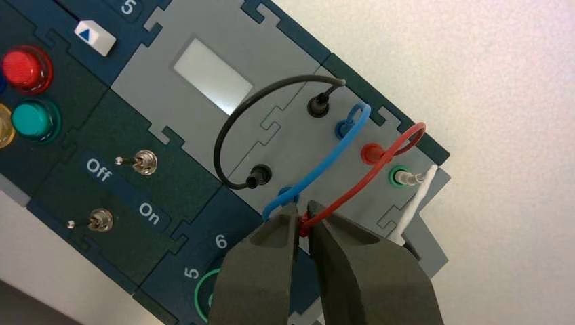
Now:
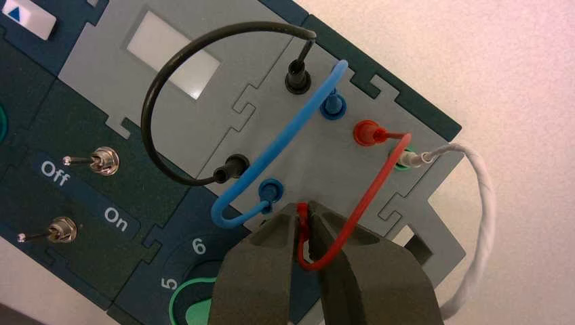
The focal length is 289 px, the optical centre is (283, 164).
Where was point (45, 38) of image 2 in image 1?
[104, 54]
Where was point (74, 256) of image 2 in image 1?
[108, 244]
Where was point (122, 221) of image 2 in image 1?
[154, 216]
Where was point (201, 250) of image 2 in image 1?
[223, 245]
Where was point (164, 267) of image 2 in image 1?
[188, 258]
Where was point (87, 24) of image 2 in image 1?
[141, 45]
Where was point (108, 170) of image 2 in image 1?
[148, 170]
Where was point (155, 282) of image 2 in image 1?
[179, 271]
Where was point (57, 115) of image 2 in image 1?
[106, 120]
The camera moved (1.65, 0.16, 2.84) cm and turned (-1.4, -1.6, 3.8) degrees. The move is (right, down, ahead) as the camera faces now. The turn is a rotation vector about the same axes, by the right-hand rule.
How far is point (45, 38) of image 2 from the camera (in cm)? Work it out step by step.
In image 1: (104, 54)
Lens distortion: small
Corrected for the turn = (104, 54) rotated by (1.4, 1.6, -3.8) degrees = (106, 60)
Disparity in x = 106 - 45 = 61 px
Pixels from centre = 106 - 283 = -177 px
Depth = (focal length * move right - pixels from centre * move ahead) / disparity = (289 * 1.65 - (-177) * 2.84) / 61 = (476.85 - (-502.68)) / 61 = 979.53 / 61 = 16.1 cm
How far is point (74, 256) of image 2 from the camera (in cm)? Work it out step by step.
In image 1: (108, 244)
Lens distortion: small
Corrected for the turn = (108, 244) rotated by (1.4, 1.6, -3.8) degrees = (125, 246)
Disparity in x = 125 - 74 = 51 px
Pixels from centre = 125 - 283 = -158 px
Depth = (focal length * move right - pixels from centre * move ahead) / disparity = (289 * 1.65 - (-158) * 2.84) / 51 = (476.85 - (-448.72)) / 51 = 925.57 / 51 = 18.1 cm
